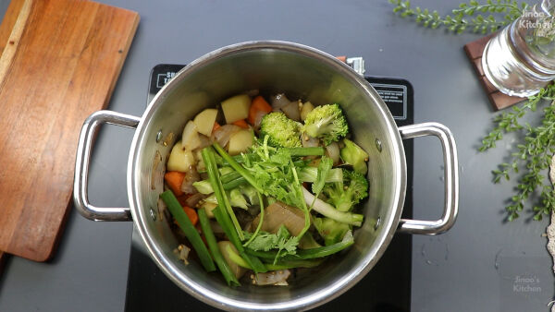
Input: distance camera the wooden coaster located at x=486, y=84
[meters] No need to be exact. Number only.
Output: 0.70
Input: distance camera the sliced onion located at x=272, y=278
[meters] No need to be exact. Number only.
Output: 0.57
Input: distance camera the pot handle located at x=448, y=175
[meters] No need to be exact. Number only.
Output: 0.52
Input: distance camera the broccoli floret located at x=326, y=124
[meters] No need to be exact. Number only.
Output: 0.57
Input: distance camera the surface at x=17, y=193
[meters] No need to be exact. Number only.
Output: 0.65
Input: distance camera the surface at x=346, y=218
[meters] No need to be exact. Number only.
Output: 0.56
